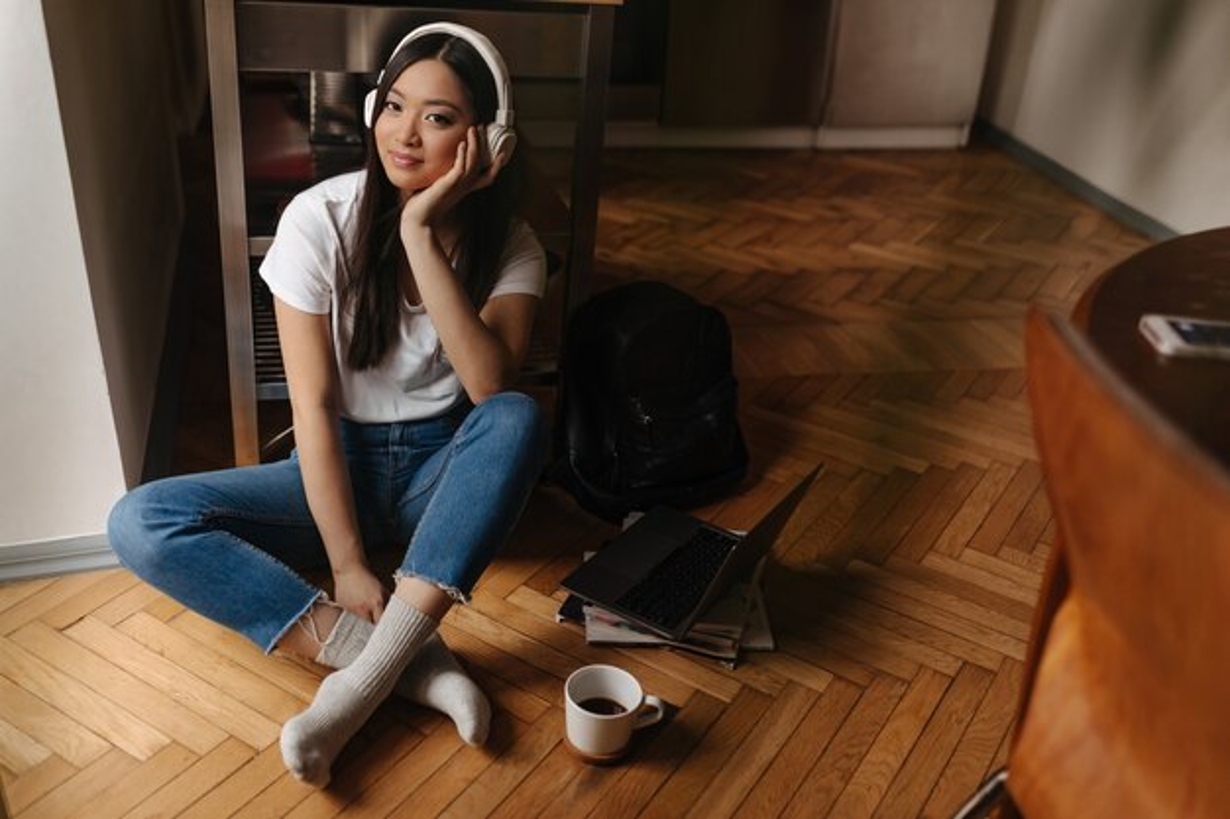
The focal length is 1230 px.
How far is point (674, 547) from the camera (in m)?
1.69
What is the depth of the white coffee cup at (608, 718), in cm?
144.9
